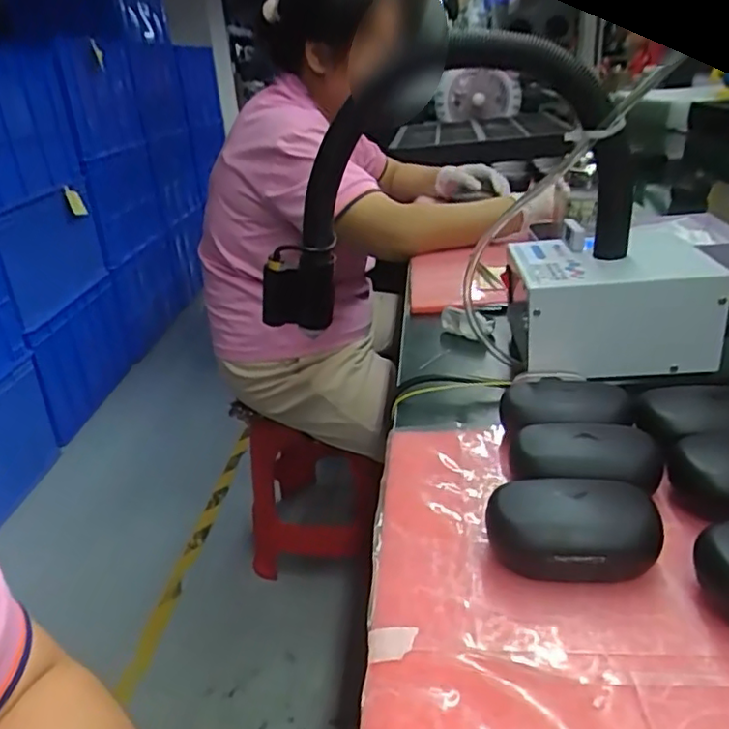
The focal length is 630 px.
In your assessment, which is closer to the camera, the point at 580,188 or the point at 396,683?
the point at 396,683

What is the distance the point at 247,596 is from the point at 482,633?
3.719 feet

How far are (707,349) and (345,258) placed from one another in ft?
1.925

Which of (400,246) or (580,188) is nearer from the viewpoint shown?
(580,188)

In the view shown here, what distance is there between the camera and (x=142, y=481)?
2.183 meters

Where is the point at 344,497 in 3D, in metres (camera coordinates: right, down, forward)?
(-0.044, 0.298, 1.400)

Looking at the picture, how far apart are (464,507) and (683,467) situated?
0.426ft

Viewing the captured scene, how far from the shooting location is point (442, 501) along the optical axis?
393 mm

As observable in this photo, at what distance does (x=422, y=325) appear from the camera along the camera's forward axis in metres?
0.684

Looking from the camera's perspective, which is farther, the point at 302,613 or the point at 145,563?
the point at 145,563

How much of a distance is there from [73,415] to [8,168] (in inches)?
27.28

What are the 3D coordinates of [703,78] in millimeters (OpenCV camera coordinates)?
(945, -797, 1744)

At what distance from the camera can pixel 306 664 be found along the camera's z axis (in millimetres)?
1131

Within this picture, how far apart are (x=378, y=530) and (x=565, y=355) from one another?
21.7 centimetres

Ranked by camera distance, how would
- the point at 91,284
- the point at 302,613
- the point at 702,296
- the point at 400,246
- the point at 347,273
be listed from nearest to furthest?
the point at 702,296 < the point at 400,246 < the point at 347,273 < the point at 302,613 < the point at 91,284

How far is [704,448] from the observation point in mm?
367

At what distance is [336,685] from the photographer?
1.064 metres

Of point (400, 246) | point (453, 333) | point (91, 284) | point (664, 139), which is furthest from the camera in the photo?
point (91, 284)

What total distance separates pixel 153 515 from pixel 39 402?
0.635 metres

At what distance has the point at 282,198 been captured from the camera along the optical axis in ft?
3.036

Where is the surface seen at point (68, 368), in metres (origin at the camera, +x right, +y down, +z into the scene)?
(-0.856, 0.013, 1.807)

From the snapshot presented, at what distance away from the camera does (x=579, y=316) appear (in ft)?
1.581

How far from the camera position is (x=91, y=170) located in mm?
2144
